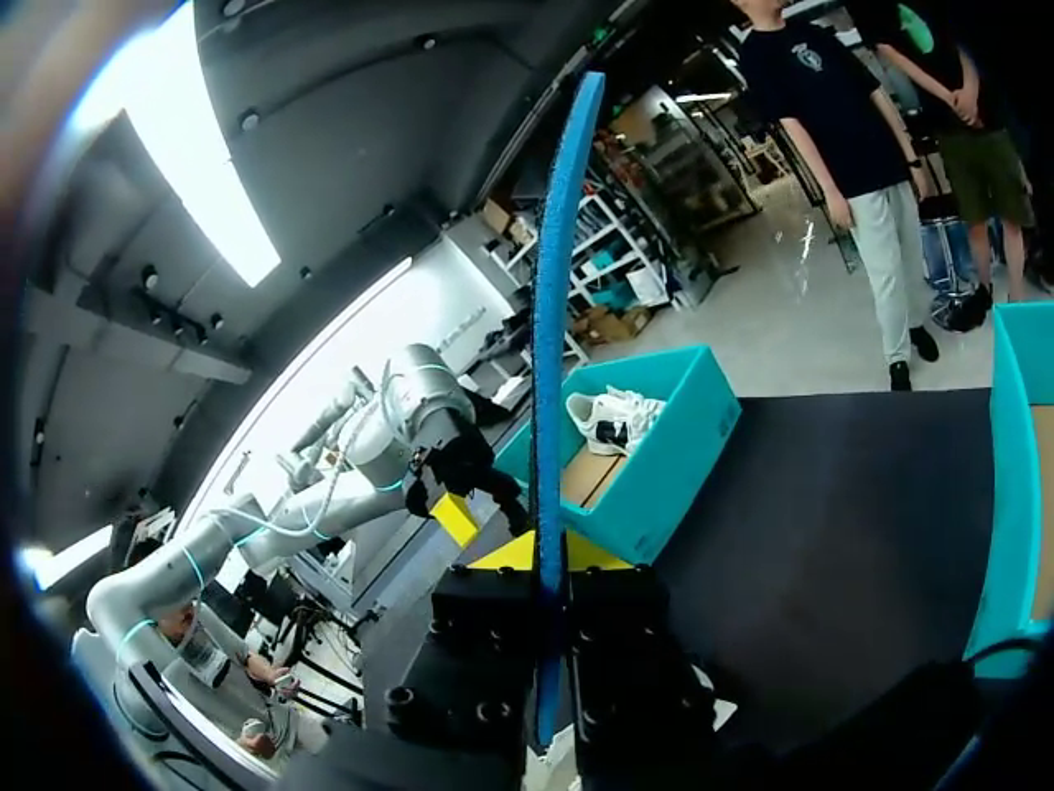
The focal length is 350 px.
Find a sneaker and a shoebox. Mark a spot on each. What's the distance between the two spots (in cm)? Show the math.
Sneaker: pixel (616, 419), depth ≈ 58.6 cm
Shoebox: pixel (631, 514), depth ≈ 38.9 cm
Offset across the image ≈ 10.7 cm
Depth offset = 58.6 - 38.9 = 19.7 cm
Straight-line distance = √(offset across the image² + depth offset²) = √(10.7² + 19.7²) = 22.4 cm
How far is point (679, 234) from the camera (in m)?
2.896
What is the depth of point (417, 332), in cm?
421.3
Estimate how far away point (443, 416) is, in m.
0.380
